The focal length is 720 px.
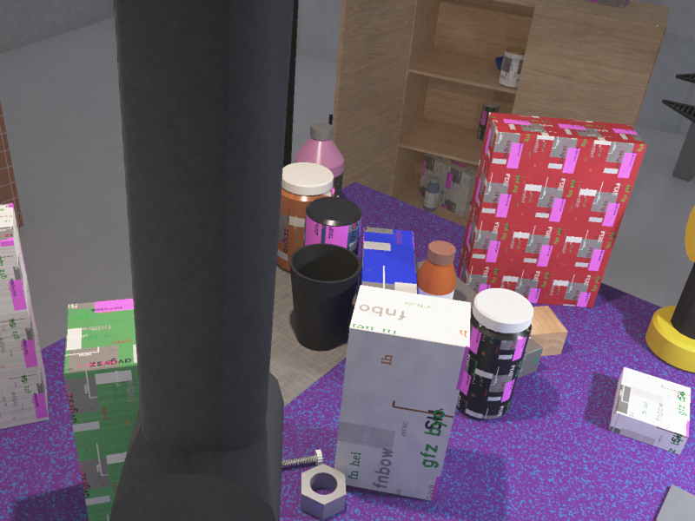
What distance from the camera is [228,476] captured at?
14.29 inches

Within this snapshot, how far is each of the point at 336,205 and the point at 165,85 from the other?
577mm

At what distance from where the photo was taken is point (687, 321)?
0.821m

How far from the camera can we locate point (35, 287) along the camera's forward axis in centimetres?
204.2

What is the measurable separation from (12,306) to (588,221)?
2.056ft

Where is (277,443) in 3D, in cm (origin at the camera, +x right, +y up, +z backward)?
(-4.1, -10.7, -41.9)

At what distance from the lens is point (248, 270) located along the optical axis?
1.049 ft

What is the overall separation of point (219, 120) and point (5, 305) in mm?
420

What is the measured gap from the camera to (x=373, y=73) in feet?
7.099

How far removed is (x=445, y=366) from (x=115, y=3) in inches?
14.92

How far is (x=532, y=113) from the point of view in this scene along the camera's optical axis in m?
2.207

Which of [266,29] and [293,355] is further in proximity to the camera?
[293,355]

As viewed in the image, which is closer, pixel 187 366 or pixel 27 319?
pixel 187 366

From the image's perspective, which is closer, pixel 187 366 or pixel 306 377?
pixel 187 366

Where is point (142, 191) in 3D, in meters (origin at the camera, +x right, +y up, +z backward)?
(-0.085, 0.029, -0.297)

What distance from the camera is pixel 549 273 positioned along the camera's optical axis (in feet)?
2.938

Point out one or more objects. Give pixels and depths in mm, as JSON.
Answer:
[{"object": "nut", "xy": [320, 501], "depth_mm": 610}, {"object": "bolt", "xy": [305, 459], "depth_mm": 661}, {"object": "cup", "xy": [320, 298], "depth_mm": 754}, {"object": "box", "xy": [400, 390], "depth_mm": 581}]

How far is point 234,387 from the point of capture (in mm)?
353
